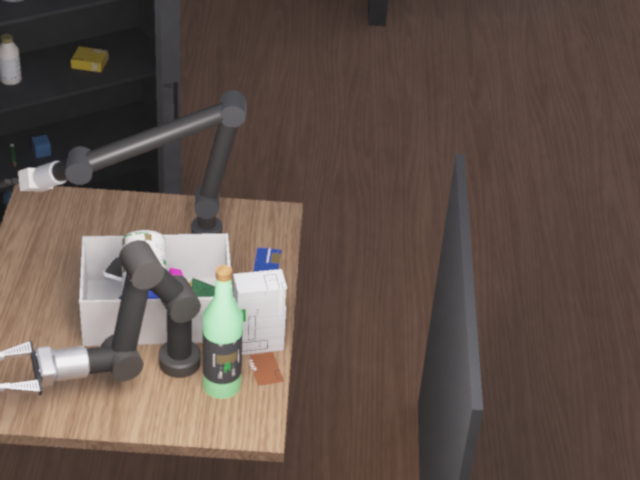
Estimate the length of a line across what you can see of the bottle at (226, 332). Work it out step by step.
Actual size ≈ 7.3 cm
Endpoints: (203, 332), (242, 332)
Apparent size = 242 − 203 = 39 px
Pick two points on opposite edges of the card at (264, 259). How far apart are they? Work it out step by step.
Actual size ≈ 5.3 cm
Endpoints: (255, 259), (279, 261)
Apparent size = √((279 − 255)² + (261 − 259)²) = 24 px
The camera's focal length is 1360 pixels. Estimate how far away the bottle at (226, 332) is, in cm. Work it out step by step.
Distance from the camera = focal length × actual size ÷ apparent size = 1360 × 7.3 ÷ 39 = 254.6 cm
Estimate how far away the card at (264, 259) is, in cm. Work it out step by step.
Distance from the camera = focal length × actual size ÷ apparent size = 1360 × 5.3 ÷ 24 = 300.3 cm
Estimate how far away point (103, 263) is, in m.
2.868
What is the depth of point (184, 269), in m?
2.901
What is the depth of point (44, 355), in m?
2.529
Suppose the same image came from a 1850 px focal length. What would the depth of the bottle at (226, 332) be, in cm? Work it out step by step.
Distance from the camera = focal length × actual size ÷ apparent size = 1850 × 7.3 ÷ 39 = 346.3 cm
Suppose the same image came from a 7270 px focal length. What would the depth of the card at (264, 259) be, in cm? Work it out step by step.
Distance from the camera = focal length × actual size ÷ apparent size = 7270 × 5.3 ÷ 24 = 1605.5 cm
